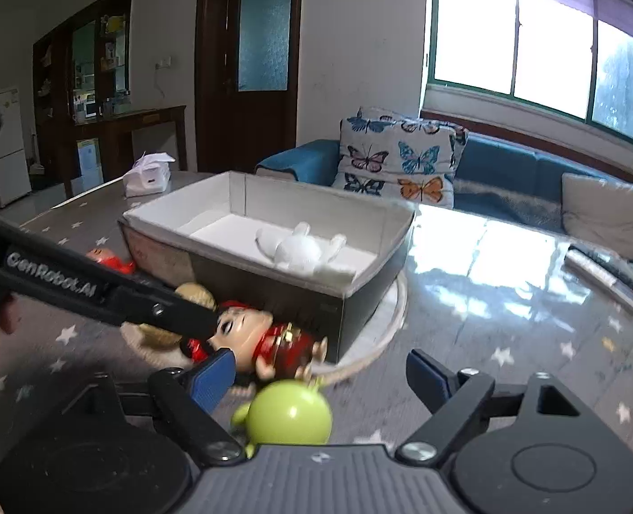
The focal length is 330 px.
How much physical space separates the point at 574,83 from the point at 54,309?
3160mm

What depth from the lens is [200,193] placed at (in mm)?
435

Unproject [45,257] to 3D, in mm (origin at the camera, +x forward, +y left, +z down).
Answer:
(80, 86, -1)

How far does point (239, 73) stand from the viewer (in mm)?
2366

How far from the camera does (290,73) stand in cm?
195.3

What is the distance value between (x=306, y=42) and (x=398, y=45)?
0.580 meters

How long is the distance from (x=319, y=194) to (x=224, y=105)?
2.465 m

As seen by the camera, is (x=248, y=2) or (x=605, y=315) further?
(x=248, y=2)

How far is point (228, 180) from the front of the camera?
0.474 metres

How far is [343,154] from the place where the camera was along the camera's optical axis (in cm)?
170.1

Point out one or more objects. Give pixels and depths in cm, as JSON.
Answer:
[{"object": "silver remote-like bar", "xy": [604, 276], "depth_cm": 36.7}, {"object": "green alien toy", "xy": [292, 413], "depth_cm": 15.9}, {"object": "white plush rabbit", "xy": [301, 250], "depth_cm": 31.6}, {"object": "red-dressed doll", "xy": [249, 337], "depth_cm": 22.0}, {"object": "cardboard box", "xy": [368, 276], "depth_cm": 24.3}, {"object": "tissue box", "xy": [148, 178], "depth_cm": 60.1}]

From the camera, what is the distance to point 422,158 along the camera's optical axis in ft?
5.033

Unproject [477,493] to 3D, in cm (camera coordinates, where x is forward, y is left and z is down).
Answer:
(3.9, -2.6, 3.8)

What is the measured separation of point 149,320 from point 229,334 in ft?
0.298

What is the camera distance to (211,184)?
447 mm

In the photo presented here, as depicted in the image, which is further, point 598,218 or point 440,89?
point 440,89

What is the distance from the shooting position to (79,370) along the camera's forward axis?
219 mm

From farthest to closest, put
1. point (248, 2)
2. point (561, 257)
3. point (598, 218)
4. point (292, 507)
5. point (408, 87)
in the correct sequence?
point (248, 2) > point (408, 87) > point (598, 218) > point (561, 257) > point (292, 507)
